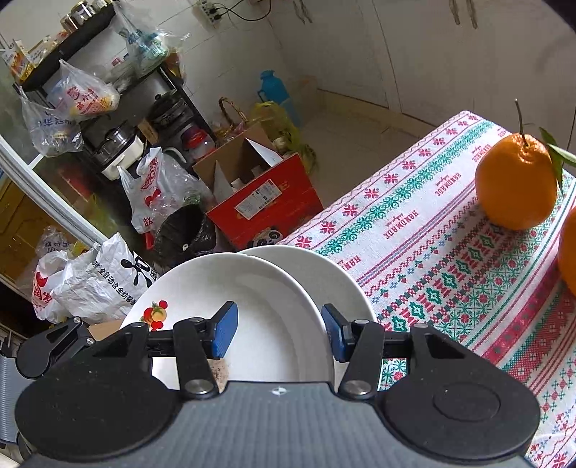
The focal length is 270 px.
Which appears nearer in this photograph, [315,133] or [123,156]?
[123,156]

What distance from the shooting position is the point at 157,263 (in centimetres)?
95.6

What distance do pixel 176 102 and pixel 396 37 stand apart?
1.05 meters

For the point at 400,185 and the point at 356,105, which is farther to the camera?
the point at 356,105

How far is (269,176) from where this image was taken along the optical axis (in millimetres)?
707

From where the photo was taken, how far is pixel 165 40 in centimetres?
73.7

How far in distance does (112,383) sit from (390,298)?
0.19 m

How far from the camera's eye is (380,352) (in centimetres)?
7.3

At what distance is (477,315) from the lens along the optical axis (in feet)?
0.50

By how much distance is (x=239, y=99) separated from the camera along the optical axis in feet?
4.75

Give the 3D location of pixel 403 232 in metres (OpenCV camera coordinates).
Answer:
(0.108, -0.013, 0.218)

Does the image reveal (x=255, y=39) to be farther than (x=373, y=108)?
Yes

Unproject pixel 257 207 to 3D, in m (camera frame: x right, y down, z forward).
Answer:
(-0.063, -0.114, 0.764)

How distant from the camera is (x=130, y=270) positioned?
2.419 ft

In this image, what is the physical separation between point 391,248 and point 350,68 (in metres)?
1.23

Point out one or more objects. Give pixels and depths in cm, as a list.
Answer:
- red carton (266,205): 77.5 cm
- held plate (259,306): 15.9 cm

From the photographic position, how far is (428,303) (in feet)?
0.58

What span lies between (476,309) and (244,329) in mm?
167
